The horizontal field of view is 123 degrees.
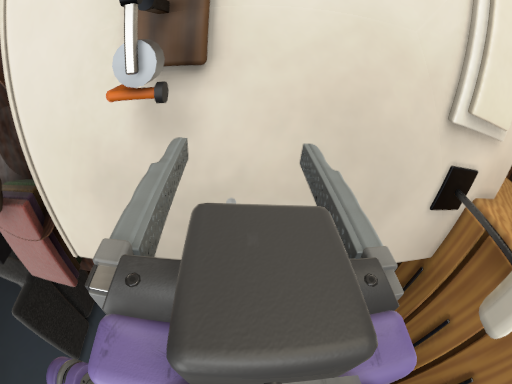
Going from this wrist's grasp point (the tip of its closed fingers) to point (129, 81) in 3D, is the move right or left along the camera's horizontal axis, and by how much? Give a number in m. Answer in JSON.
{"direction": "left", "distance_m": 0.109}

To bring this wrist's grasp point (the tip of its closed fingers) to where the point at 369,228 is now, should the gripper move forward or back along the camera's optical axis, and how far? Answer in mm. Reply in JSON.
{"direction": "back", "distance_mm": 71}

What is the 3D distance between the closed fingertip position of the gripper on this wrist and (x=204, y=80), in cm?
17.8

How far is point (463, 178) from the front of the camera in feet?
1.295

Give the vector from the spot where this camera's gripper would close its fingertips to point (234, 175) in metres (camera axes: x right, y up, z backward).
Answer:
(-0.027, -0.003, -0.211)

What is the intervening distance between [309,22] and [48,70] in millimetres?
395

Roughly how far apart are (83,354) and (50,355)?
391 mm

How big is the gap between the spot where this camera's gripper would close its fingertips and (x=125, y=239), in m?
0.108

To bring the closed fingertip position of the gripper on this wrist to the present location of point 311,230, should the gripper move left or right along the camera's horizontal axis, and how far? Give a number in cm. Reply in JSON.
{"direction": "right", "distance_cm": 1.9}

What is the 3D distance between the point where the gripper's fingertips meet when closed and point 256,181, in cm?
22.0

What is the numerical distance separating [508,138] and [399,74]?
0.425 metres

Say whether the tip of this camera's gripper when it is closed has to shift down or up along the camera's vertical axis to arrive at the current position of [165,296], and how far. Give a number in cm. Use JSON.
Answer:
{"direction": "down", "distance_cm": 5.6}

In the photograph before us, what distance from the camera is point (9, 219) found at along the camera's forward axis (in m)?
0.453

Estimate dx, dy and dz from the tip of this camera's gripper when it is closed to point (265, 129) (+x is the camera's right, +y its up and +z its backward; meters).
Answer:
(0.021, 0.060, -0.167)

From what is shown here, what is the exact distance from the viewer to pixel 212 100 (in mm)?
303

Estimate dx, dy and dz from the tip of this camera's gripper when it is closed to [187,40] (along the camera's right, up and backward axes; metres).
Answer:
(-0.075, 0.152, -0.071)

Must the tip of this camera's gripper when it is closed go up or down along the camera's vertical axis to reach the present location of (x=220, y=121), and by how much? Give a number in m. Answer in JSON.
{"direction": "up", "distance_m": 0.070}

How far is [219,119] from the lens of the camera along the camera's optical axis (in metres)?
0.320

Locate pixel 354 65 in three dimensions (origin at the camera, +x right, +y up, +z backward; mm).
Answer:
(137, 176, -278)

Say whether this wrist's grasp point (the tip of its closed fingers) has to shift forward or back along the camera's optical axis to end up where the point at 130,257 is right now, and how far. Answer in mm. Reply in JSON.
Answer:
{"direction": "back", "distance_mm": 105}
